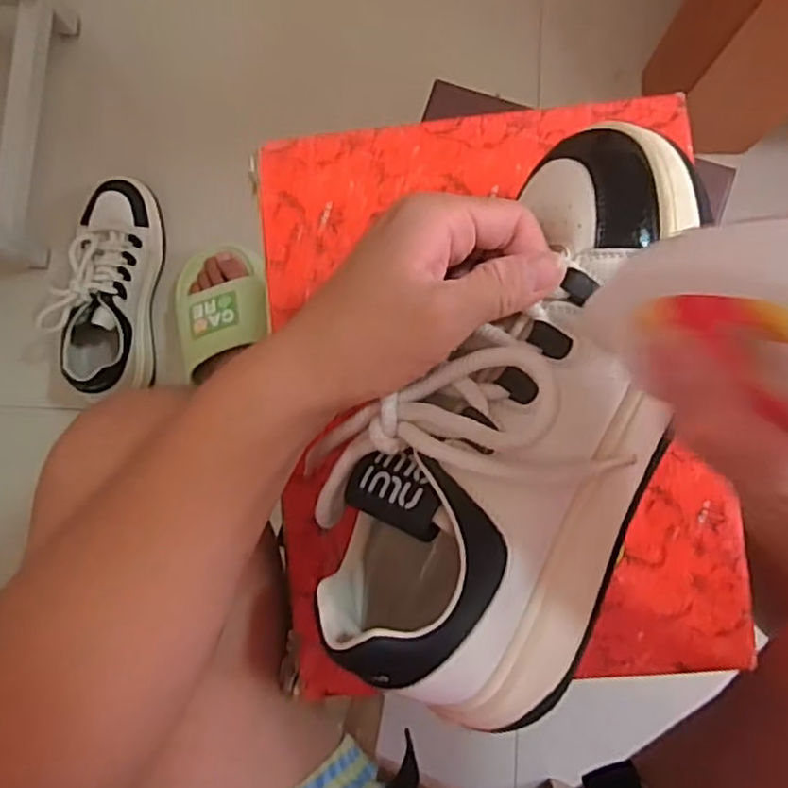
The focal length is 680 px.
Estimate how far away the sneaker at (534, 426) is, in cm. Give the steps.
Opposite edges: (622, 122), (395, 692)
Real span across the view ≈ 23.8 cm
Span in pixels = √((622 - 395)² + (692 - 122)²) = 614 px
Distance from the camera = focal length · real span / span in pixels = 680 · 23.8 / 614 = 26.4 cm
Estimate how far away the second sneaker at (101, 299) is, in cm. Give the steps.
Opposite edges: (109, 178), (92, 397)
Real span across the view ≈ 23.9 cm
Span in pixels = √((109 - 92)² + (397 - 178)²) = 220 px
Distance from the camera = focal length · real span / span in pixels = 680 · 23.9 / 220 = 73.9 cm
